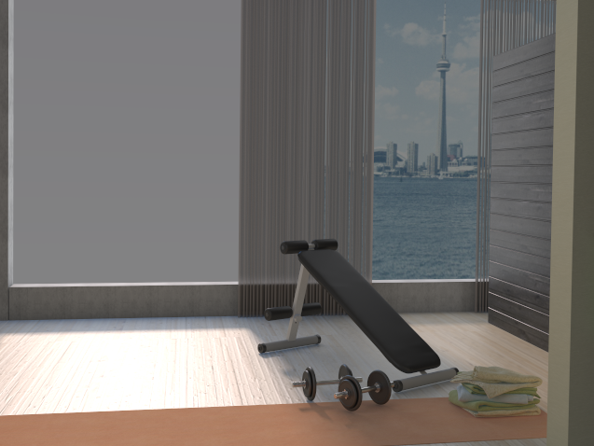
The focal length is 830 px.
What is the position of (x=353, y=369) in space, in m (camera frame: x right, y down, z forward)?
(0.35, 0.89, 5.04)

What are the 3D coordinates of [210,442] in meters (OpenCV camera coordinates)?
(-0.37, 0.96, 3.67)

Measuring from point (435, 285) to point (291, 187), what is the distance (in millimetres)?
1529

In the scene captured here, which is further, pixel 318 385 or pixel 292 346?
pixel 292 346

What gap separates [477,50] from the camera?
3522 cm

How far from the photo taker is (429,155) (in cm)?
3628

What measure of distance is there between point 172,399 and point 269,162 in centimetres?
285

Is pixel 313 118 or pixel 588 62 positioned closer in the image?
pixel 588 62

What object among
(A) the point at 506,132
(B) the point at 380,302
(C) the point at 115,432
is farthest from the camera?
(A) the point at 506,132

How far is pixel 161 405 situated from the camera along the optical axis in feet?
14.0

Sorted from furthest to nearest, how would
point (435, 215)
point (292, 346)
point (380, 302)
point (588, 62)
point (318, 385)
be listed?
point (435, 215) > point (292, 346) > point (380, 302) > point (318, 385) > point (588, 62)

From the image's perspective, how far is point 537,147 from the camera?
567cm

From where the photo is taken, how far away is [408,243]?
121ft

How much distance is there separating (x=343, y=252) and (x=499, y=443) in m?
3.42

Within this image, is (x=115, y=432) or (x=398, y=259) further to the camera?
(x=398, y=259)

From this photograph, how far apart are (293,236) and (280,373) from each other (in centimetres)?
206

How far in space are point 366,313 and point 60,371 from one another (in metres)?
1.82

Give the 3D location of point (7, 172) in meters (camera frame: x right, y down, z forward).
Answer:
(-2.24, -0.40, 6.59)

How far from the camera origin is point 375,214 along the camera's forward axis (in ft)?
123

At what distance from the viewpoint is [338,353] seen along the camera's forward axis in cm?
548

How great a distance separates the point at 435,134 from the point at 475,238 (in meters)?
4.88

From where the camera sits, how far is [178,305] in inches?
269

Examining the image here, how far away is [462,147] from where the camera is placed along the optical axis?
35684 mm
